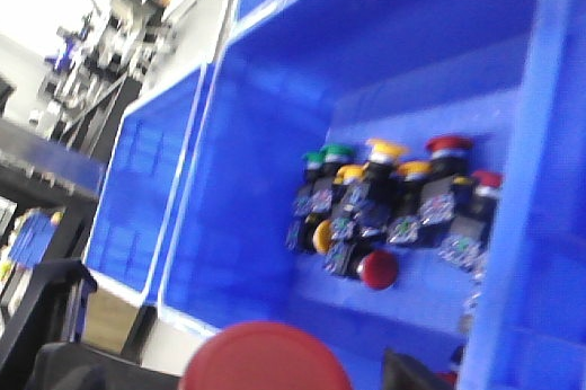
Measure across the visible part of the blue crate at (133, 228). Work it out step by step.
True size ~ 31.1 cm
Edge pixels: (117, 291), (169, 86)
Size in pixels = sqrt((169 - 117)**2 + (291 - 86)**2) = 211 px
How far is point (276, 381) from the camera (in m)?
0.12
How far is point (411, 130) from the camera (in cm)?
55.7
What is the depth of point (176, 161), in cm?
107.5
